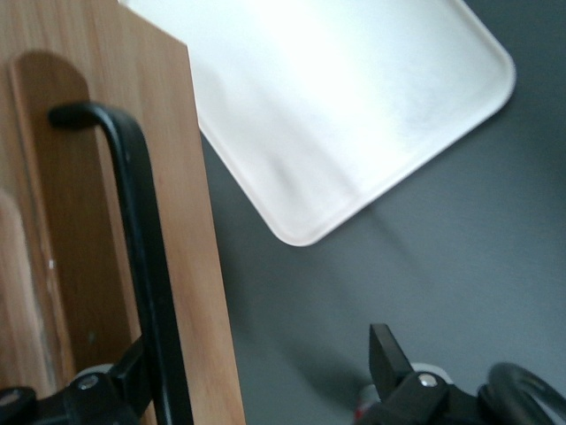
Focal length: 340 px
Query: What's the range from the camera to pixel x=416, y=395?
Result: 8.9cm.
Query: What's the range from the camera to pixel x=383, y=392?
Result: 11.9cm.
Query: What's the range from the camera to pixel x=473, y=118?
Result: 31.2cm.
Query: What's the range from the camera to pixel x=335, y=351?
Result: 38.1cm.
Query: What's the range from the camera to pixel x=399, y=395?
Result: 8.9cm.
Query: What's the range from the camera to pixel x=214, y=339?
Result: 20.4cm.
